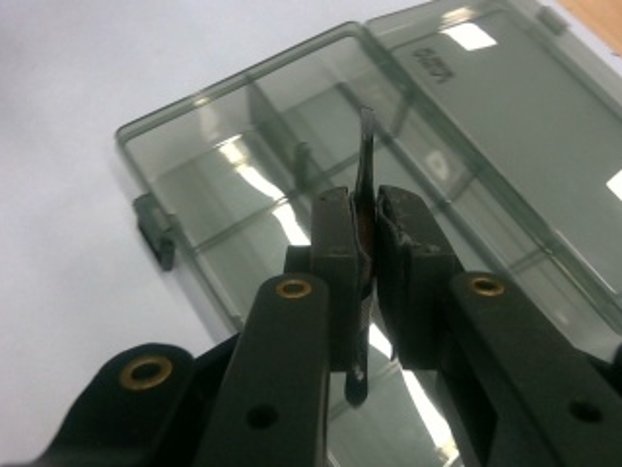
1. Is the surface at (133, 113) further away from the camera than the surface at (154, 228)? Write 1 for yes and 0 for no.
1
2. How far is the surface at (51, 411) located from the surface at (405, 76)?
21.7cm
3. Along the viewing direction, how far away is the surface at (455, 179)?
21.5cm
